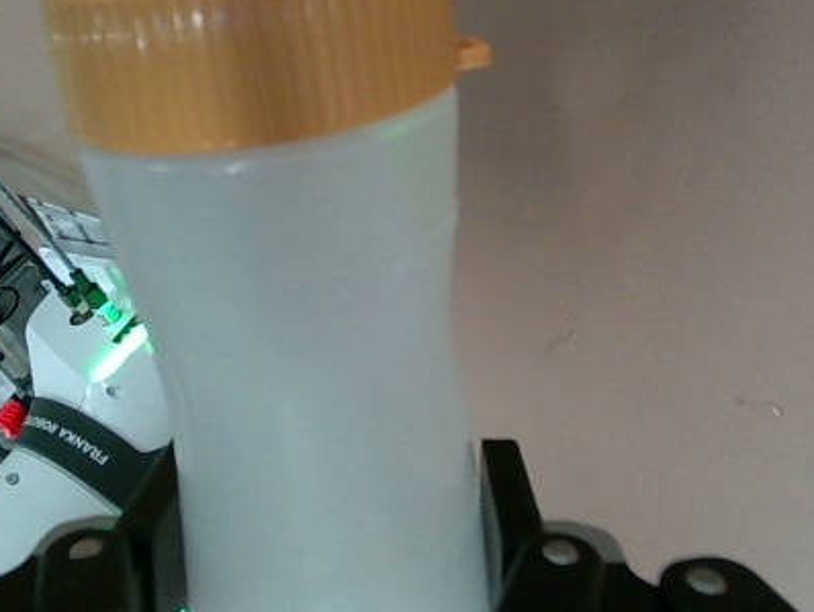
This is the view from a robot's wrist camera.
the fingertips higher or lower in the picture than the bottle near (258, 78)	Lower.
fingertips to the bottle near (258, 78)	112 mm.
